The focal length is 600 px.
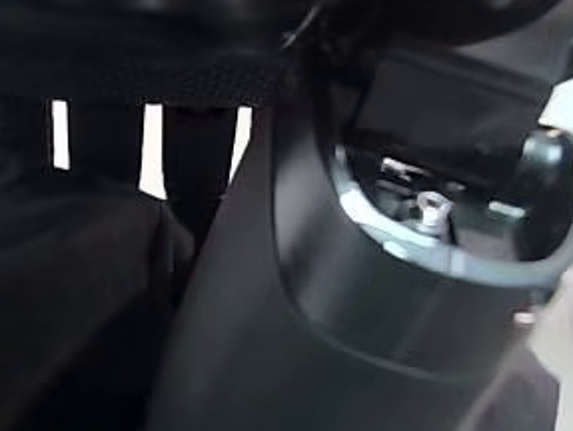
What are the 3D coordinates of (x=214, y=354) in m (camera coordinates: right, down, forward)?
(-0.010, 0.019, 0.084)

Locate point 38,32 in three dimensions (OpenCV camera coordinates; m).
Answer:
(-0.021, -0.016, 0.049)

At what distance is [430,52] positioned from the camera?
2.74 inches

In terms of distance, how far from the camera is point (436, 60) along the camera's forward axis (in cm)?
6.9

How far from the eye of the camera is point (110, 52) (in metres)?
0.059

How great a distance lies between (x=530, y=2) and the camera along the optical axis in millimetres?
73

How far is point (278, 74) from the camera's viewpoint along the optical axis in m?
0.076

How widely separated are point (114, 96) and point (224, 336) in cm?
3.5

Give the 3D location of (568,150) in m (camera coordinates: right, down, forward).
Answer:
(0.026, -0.006, 0.064)

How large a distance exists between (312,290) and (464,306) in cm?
1.8

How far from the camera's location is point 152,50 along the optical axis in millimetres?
63

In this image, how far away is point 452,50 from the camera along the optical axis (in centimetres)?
7.1

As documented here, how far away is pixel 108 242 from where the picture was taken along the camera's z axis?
10.6 cm

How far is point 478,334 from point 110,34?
43 millimetres

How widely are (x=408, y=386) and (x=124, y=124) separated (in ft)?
0.289

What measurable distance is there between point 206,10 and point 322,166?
2.1 centimetres

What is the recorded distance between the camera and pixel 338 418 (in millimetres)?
83
